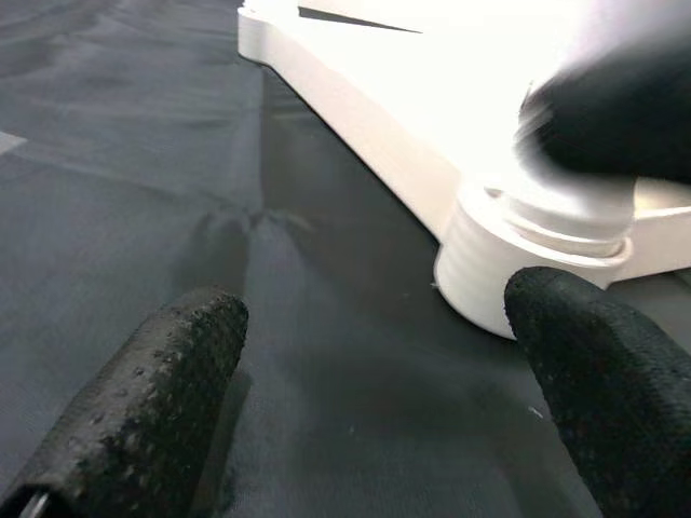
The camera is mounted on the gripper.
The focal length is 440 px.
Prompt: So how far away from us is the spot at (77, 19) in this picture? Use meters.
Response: 0.368 m.

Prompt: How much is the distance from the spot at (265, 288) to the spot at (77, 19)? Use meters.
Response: 0.362 m.

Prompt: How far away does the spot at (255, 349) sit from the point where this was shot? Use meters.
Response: 0.134 m.

